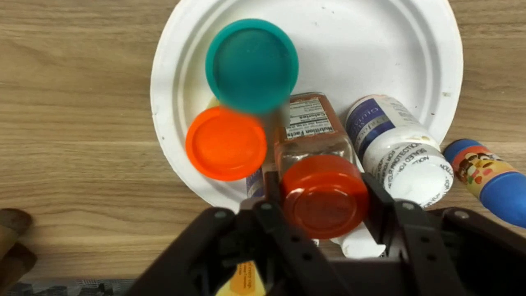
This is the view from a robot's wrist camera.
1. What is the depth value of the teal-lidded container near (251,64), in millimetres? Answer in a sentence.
The z-distance from the camera to the teal-lidded container near (251,64) is 164mm.
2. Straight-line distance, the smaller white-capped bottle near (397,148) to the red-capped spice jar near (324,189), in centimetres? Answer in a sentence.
Taking depth into account, the smaller white-capped bottle near (397,148) and the red-capped spice jar near (324,189) are 6cm apart.
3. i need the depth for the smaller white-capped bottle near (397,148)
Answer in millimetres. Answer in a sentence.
From where the picture was taken, the smaller white-capped bottle near (397,148) is about 173mm away.
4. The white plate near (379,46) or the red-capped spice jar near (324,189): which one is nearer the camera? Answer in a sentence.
Of the white plate near (379,46) and the red-capped spice jar near (324,189), the one in front from the camera's view is the red-capped spice jar.
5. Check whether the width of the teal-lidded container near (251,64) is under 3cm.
No
